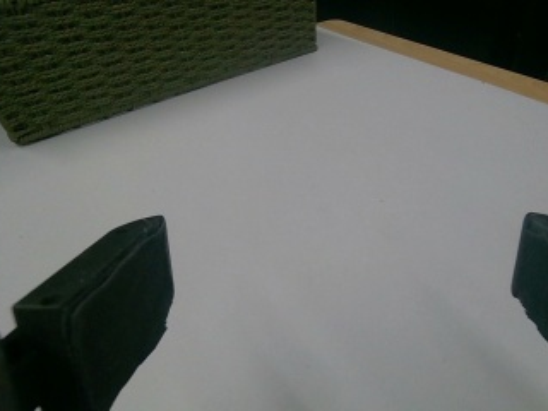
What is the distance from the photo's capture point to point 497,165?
27.9 cm

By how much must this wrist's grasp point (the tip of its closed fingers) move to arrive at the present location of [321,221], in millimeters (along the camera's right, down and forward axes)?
(13, 5, 143)

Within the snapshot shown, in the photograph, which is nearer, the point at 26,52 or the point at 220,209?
the point at 220,209

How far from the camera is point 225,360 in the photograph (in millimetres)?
187

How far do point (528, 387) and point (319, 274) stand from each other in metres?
0.12

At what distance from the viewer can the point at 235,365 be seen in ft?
0.60

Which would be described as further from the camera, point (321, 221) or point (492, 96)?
point (492, 96)

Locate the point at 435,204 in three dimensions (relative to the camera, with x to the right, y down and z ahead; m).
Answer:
(0.115, -0.001, 0.254)

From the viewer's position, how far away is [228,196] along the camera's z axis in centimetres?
28.8

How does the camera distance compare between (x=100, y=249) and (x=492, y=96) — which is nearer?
(x=100, y=249)

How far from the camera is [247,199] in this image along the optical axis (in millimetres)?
282

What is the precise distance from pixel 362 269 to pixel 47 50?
13.54 inches

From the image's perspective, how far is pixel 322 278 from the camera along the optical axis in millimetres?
218

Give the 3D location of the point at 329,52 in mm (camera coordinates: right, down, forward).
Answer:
(77, -212, 508)

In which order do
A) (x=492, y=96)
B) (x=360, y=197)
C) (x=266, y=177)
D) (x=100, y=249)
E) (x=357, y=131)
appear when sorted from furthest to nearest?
(x=492, y=96), (x=357, y=131), (x=266, y=177), (x=360, y=197), (x=100, y=249)

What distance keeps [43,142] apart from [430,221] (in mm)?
369

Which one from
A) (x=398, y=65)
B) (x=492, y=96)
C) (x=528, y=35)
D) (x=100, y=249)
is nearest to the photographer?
(x=100, y=249)

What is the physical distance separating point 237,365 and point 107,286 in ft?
0.43

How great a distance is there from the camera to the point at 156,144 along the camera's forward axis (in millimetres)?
361

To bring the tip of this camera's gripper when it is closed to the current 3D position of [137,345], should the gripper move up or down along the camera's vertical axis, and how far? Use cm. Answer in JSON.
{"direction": "down", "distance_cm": 2.2}

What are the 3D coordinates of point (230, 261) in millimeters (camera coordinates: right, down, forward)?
(-27, 35, 237)

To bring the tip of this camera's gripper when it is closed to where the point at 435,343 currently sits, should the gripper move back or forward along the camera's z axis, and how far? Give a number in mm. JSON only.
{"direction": "forward", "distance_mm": 67}

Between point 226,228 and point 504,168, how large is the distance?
0.715ft

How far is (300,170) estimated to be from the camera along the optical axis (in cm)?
30.3

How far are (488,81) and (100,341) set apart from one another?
506mm

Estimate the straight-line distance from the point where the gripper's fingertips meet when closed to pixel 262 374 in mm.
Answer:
104

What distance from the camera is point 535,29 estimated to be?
4.397 ft
